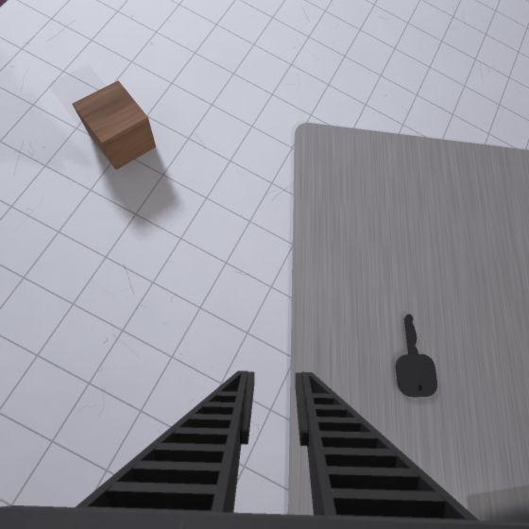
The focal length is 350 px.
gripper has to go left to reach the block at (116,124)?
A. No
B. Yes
B. Yes
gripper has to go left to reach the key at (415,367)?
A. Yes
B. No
B. No
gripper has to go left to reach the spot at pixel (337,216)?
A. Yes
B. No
B. No
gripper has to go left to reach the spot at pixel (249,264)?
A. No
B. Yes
B. Yes
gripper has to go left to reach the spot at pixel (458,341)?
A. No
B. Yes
A. No
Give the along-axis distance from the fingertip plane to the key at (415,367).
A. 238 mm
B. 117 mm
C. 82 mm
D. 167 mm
B. 117 mm
